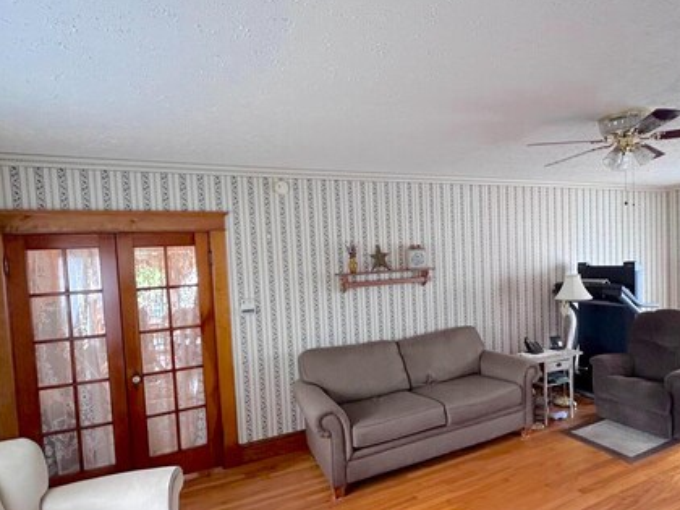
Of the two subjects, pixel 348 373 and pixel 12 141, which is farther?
pixel 348 373

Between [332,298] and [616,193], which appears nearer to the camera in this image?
[332,298]

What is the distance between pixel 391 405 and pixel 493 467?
2.97ft

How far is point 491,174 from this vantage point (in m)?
4.35

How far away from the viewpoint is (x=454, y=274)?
4.46 m

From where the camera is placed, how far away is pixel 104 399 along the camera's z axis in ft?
11.3

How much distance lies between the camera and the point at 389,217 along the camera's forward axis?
4.22 m

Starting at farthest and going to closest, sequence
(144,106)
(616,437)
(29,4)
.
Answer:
(616,437) > (144,106) > (29,4)

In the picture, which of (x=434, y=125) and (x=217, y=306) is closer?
(x=434, y=125)

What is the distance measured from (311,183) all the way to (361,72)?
212 centimetres

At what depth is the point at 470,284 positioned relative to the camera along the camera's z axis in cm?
454

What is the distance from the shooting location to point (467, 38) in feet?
5.16

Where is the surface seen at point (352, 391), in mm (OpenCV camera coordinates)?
(113, 1123, 3567)

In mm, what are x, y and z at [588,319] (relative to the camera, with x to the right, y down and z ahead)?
(2747, 719, 4550)

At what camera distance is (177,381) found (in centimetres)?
358

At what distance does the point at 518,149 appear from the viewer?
3.30 m

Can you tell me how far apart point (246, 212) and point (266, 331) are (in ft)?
3.29

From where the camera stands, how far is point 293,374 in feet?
12.7

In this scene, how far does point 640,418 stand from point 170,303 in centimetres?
402

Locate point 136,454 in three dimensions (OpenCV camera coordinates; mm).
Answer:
(-1523, 1524, 3462)

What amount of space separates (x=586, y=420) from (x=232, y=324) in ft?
11.0

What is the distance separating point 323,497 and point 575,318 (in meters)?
3.12

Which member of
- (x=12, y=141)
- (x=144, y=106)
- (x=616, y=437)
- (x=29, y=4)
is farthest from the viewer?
(x=616, y=437)
